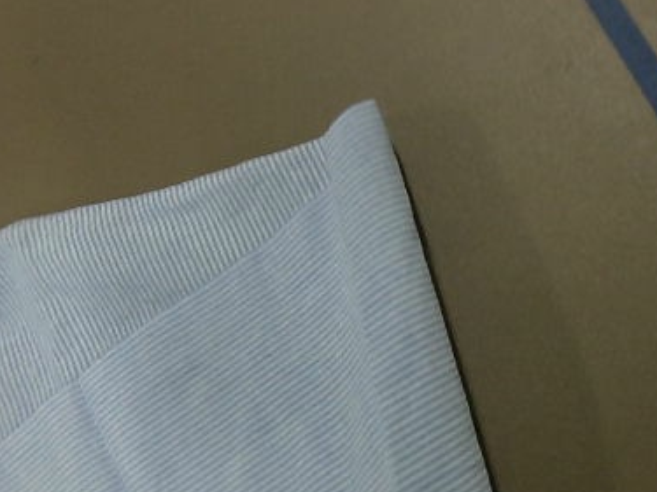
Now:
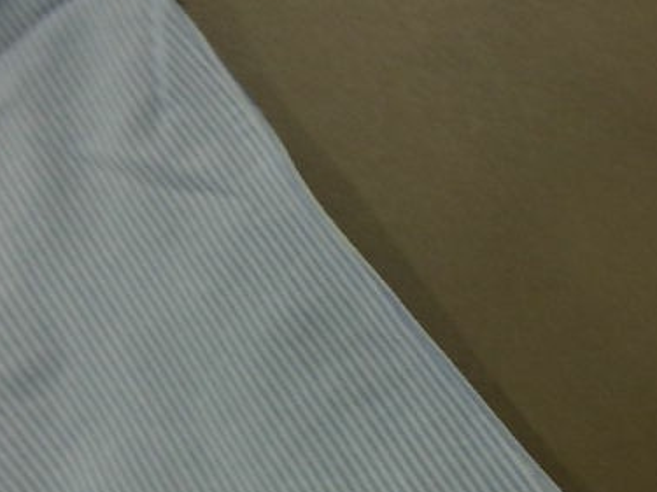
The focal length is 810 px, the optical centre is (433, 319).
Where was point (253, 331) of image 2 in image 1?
out of view
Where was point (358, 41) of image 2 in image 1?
out of view
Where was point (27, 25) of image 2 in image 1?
out of view
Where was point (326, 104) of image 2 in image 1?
out of view
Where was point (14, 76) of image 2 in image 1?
out of view
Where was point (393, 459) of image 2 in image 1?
out of view
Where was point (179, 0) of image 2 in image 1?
out of view
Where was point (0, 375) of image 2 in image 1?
out of view
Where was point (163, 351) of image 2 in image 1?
out of view
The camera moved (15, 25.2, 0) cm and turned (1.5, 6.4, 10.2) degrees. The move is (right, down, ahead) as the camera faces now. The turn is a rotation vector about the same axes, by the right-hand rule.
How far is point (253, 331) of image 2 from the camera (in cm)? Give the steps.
Match in image 1: out of view, so can't triangulate
Depth ~ 21.3 cm
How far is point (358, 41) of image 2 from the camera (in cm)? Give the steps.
Match in image 1: out of view, so can't triangulate
Depth ~ 22.1 cm
